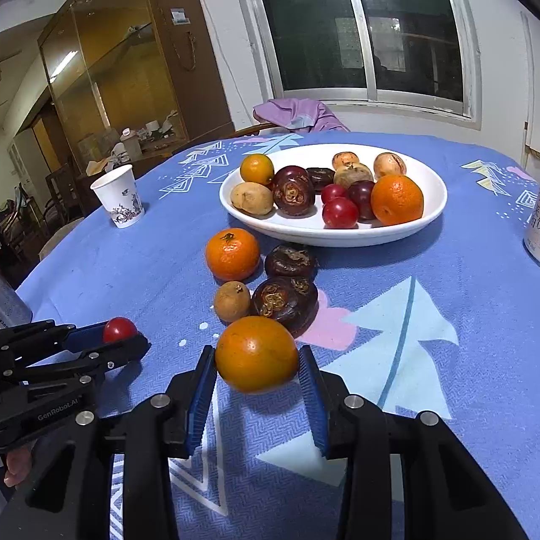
Prompt: If I exchange the positions of the orange @ (255, 354) and the red tomato @ (339, 213), which way does the orange @ (255, 354) travel in this photo, left or right?
Response: right

Prompt: In a photo editor, should I drag the red tomato @ (339, 213) left or right to bring it horizontally closer to the orange @ (255, 354)?
Response: left

Prompt: Which fits the blank to make this false, farther from or closer to: 'the orange @ (255, 354) is ___ the camera than the red tomato @ (339, 213)'?
Response: farther from

Prompt: If the photo were a map with north at the top, would the orange @ (255, 354) be south of the red tomato @ (339, 213)?
Response: yes

Prompt: If the arm drove the camera straight at either of the orange @ (255, 354) or the red tomato @ (339, 213) at the same speed, which would leave more time to stop before impact?
Response: the red tomato

